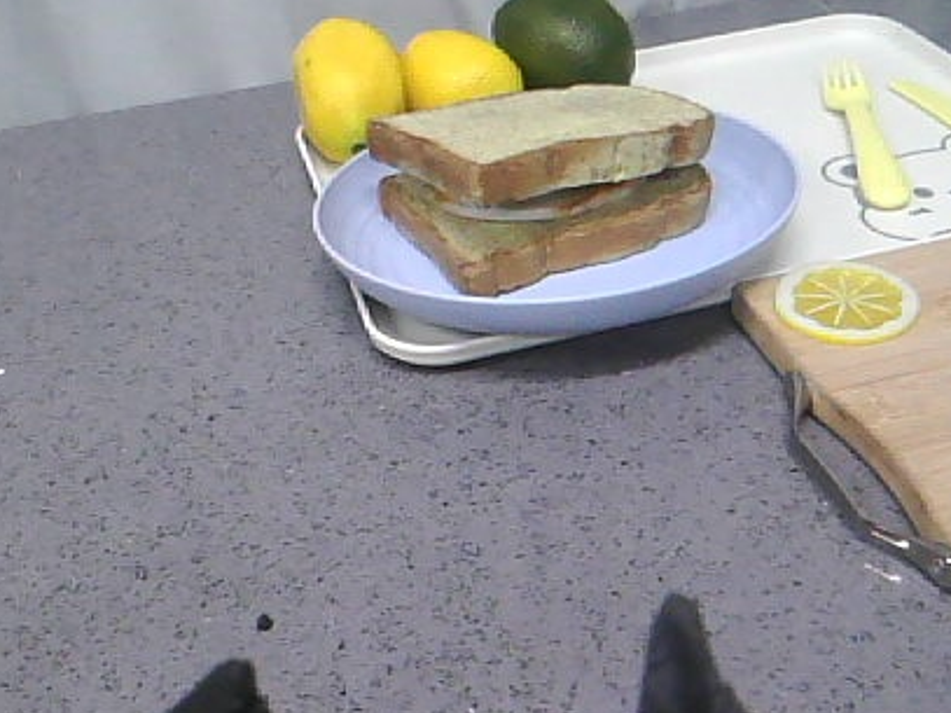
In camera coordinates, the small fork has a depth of 0.652 m.
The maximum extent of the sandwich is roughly 0.151 m.
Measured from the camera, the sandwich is 0.471 m away.
